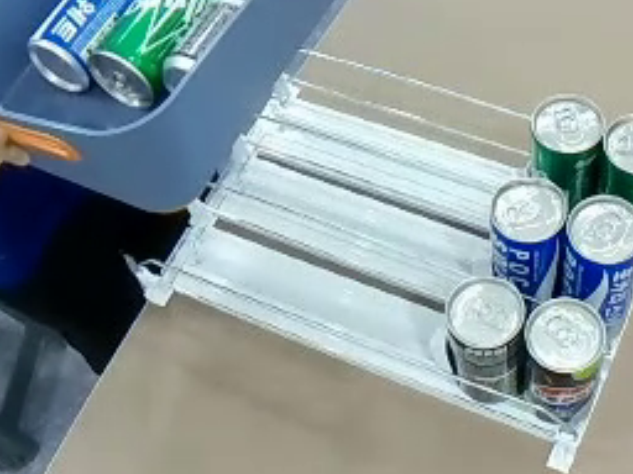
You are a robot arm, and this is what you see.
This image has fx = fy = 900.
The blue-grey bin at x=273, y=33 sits 55.3 cm from the camera.
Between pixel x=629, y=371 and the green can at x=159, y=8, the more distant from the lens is pixel x=629, y=371.
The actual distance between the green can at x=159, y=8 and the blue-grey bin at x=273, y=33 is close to 7.6 cm.
